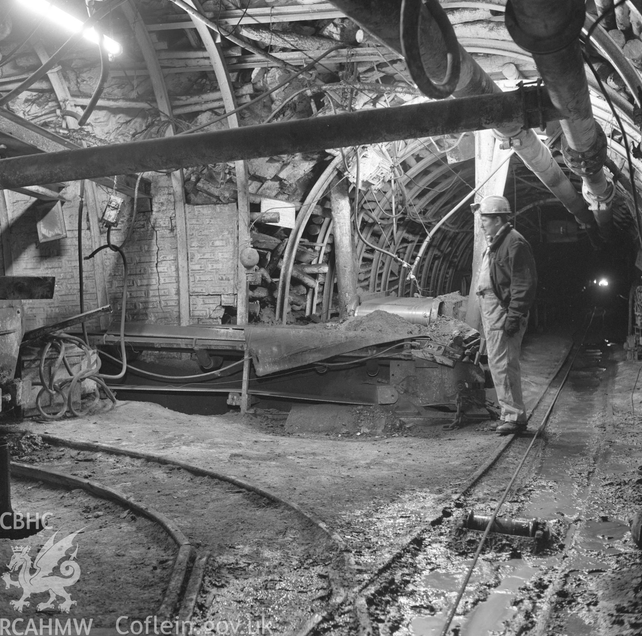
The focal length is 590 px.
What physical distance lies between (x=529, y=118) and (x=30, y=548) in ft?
12.3

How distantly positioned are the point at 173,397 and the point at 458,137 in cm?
571

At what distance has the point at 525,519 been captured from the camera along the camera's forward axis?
10.8 ft

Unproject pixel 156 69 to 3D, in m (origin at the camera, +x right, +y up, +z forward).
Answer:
(-2.23, 3.36, 7.94)

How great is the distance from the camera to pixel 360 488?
13.6 feet

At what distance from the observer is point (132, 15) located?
24.1 ft

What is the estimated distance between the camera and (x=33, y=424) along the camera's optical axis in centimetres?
639

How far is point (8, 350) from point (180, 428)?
6.62 ft

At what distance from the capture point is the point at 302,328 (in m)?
7.68

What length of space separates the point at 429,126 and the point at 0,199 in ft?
24.5

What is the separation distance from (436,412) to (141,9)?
618 cm

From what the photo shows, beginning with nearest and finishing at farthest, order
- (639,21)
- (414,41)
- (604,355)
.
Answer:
(414,41), (639,21), (604,355)

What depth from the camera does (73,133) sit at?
806 centimetres

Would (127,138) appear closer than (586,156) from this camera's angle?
No

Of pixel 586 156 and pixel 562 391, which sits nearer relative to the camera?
pixel 586 156

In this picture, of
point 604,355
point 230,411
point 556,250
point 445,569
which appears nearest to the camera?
point 445,569

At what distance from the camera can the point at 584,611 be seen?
97.7 inches

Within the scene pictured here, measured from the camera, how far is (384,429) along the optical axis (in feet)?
21.8

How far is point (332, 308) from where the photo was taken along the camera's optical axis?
32.7 feet

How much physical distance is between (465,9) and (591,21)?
1.71m

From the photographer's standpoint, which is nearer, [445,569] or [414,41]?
[414,41]

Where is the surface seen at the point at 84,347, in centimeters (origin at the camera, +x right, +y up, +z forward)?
(-288, -36, 714)

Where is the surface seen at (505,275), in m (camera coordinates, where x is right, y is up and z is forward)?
(1.76, 0.40, 5.62)
